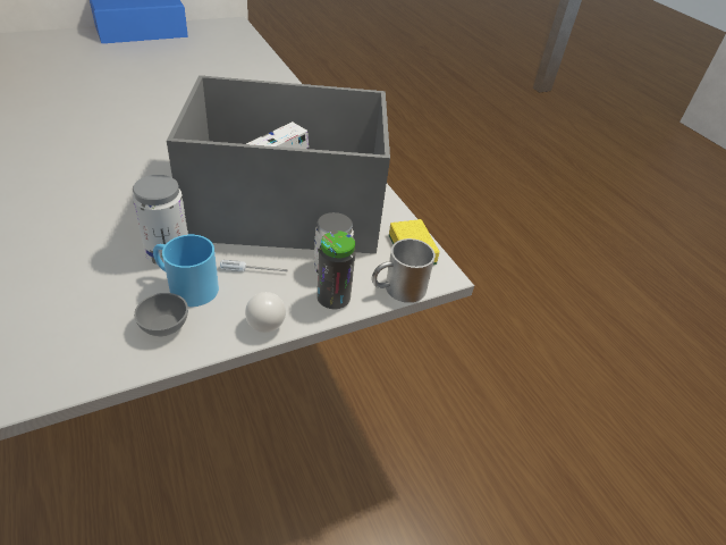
Prompt: Tell me how far into the scene the ball at pixel (x=266, y=312) sits, measured from the camera. No need to be exact. Don't use digits.
Response: Eighty-nine centimetres.

Prompt: distance camera the point at (x=179, y=320)
No need to be exact. Don't use digits.
Response: Eighty-nine centimetres.

Prompt: What distance is the jar at pixel (x=158, y=211) from the camera at? No need to be exact. Don't use digits.
Response: Ninety-four centimetres.

Prompt: Estimate how far from the lens the screwdriver at pixel (x=242, y=266) is. No need to be exact. Don't use digits.
Response: One hundred three centimetres.

